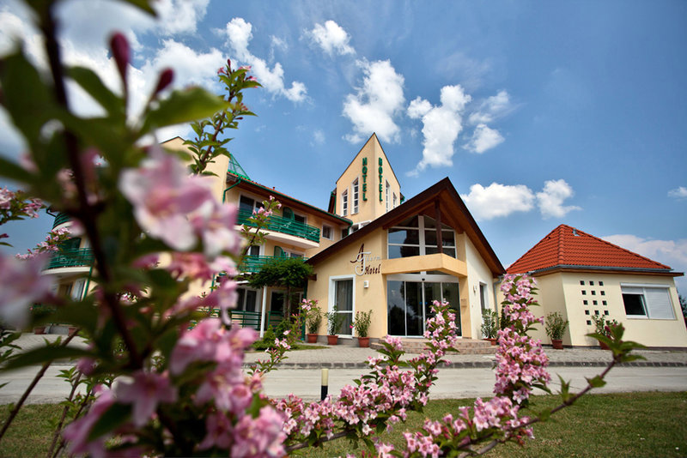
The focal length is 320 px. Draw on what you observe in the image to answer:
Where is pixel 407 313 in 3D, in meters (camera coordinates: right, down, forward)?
(2.57, 3.40, 12.79)

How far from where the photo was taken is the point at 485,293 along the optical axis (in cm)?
1564

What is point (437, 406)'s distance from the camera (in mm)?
4723

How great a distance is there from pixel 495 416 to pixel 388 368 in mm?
718

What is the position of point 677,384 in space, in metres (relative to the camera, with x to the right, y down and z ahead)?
(7.22, 3.37, 6.86)

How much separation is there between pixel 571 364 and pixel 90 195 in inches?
453

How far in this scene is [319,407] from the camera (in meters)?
1.73

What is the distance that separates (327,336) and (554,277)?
10270mm

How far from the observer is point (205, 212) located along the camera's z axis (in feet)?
1.32

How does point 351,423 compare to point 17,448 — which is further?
point 17,448

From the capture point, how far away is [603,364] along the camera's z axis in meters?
8.89

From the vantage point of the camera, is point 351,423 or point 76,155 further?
point 351,423

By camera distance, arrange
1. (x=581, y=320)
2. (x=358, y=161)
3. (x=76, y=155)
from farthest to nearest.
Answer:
(x=358, y=161) → (x=581, y=320) → (x=76, y=155)

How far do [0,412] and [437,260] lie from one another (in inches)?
437

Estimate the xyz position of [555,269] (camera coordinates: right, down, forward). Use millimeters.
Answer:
(9120, 1757, 13695)

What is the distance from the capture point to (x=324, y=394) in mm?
2359

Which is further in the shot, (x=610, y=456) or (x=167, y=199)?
(x=610, y=456)

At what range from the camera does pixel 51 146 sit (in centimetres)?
39

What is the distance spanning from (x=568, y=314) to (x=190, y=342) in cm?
1631

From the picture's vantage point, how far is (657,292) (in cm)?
1352

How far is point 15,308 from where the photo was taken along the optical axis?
1.26ft

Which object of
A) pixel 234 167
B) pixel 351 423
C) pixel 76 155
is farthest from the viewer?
pixel 234 167

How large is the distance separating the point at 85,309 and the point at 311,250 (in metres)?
18.7
